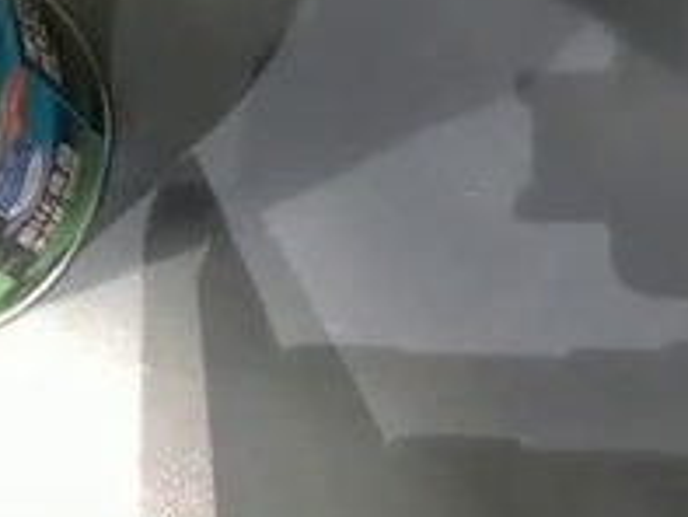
For this image, determine the depth of the point at (385, 497).
7.5 inches
how far away is the point at (127, 267) from the camera in this shot
8.1 inches
Depth of the point at (385, 249) from the viewer?
7.9 inches
So how far away from us is the point at (176, 361) in this picture?
7.9 inches
What distance separates the point at (591, 239) from the camera?
7.8 inches
The point at (316, 225): more than 20 inches from the lens or not?
No
